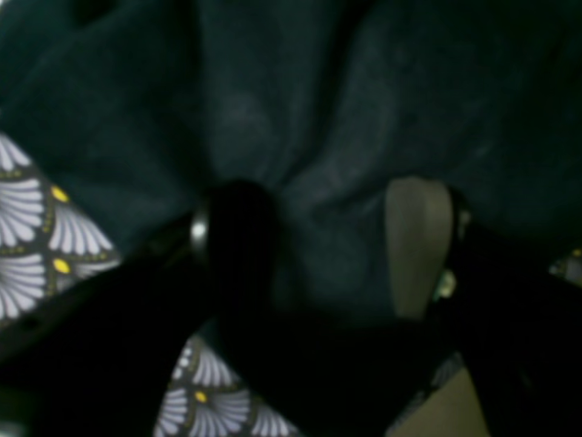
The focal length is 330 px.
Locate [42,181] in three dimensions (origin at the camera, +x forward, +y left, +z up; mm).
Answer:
(124, 87, 13)

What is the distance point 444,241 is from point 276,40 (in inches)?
2.93

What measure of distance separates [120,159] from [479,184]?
118 mm

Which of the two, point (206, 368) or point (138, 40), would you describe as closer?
point (138, 40)

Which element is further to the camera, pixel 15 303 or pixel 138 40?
pixel 15 303

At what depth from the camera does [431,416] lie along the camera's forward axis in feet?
0.498

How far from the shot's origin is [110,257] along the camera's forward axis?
13.0cm

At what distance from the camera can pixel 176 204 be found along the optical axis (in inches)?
4.29

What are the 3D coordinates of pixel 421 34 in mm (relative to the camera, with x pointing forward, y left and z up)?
(96, -39, 55)

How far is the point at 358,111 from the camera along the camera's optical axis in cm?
10.3

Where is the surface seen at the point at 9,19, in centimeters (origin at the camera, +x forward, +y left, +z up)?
(9.2, 7.3, 5.2)

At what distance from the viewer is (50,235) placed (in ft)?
0.421

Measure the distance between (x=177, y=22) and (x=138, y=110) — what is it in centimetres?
2.7

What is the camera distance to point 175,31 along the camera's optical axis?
0.097 m

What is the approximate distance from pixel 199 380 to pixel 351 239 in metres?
0.093

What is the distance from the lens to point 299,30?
3.80 inches

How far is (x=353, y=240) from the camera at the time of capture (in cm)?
11.1

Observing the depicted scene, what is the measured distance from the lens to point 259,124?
0.348ft

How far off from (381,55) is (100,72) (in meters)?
0.080

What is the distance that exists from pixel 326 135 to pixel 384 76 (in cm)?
2.5
